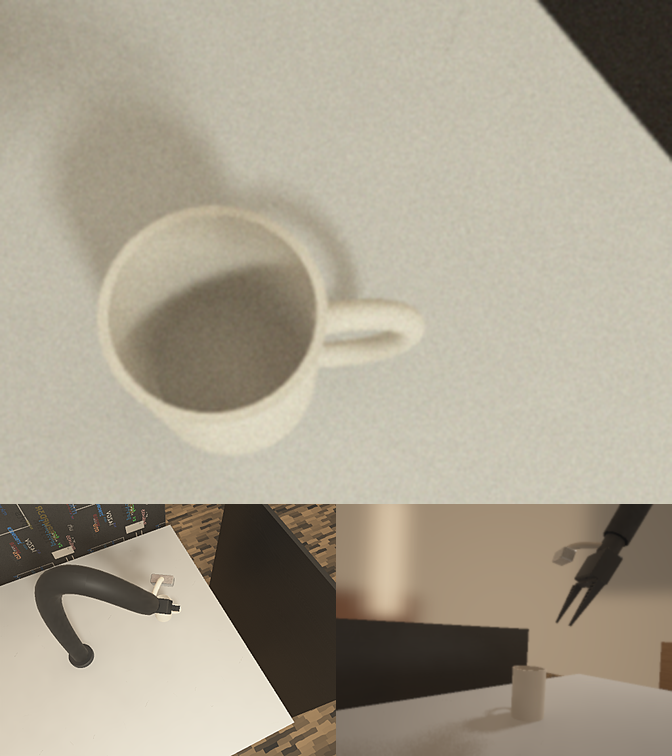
(1) how far is the mug at column 233, row 325 from the spot at column 226, row 381 in real life
Solution: About 23 mm, straight-line.
(2) Find the depth of the spot at column 507, row 496.
Solution: The camera is 305 mm from the spot at column 507, row 496.
(3) Is the spot at column 149, row 489 farther from the camera than the spot at column 204, row 228? Reply YES or NO.
Solution: YES
(4) Quick one: depth of the mug at column 233, row 325?
Solution: 318 mm.
(5) what depth is the spot at column 226, row 381 at
Solution: Close to 310 mm.
(6) Checking: how far is the spot at column 507, row 496 from the spot at column 149, row 489?
Solution: I'd say 143 mm.
